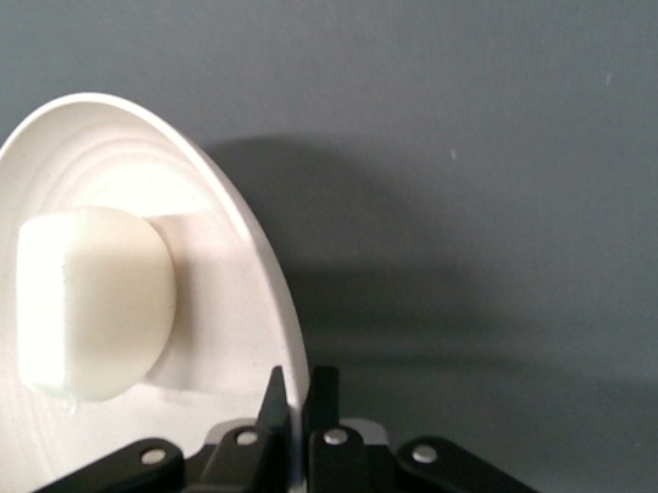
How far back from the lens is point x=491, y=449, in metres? I'd say 0.232 m.
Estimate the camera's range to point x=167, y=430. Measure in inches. Around 7.9 in.
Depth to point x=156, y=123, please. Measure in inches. 6.1 in, roughly.
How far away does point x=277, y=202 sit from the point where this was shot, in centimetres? Estimated at 23.8 cm.
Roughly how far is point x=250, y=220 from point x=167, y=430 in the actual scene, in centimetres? Best guess: 9.8 cm.
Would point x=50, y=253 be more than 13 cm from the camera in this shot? yes
